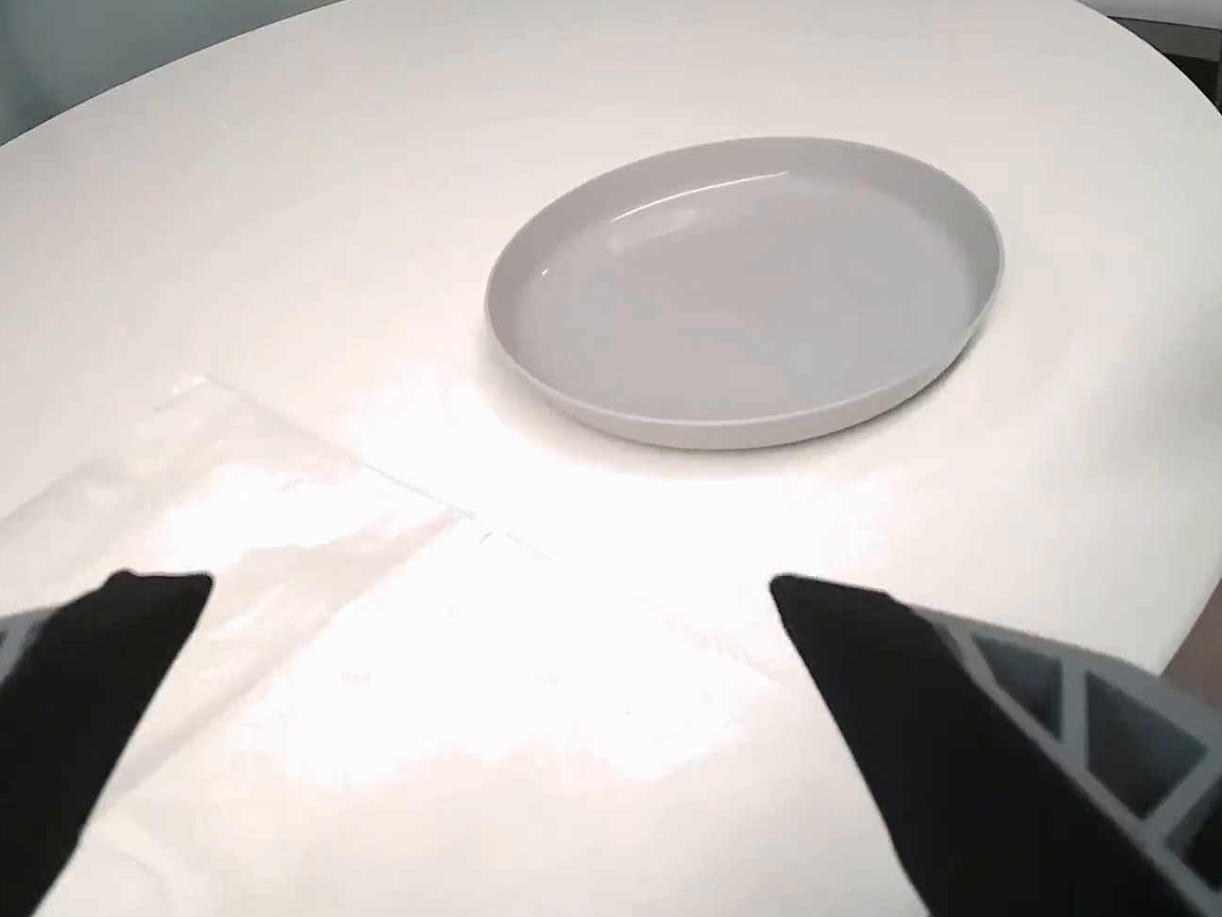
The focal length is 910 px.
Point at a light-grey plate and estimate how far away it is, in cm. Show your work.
Location: (743, 289)
Edge pixels: (487, 313), (1001, 273)
Size in pixels = sqrt((1001 - 487)^2 + (313 - 273)^2) = 516 px
Real size: about 18.2 cm
Depth = focal length * real size / size in pixels = 910 * 18.2 / 516 = 32.1 cm
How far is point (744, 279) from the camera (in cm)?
34.9
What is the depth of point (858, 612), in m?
0.099
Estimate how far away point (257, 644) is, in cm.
26.5
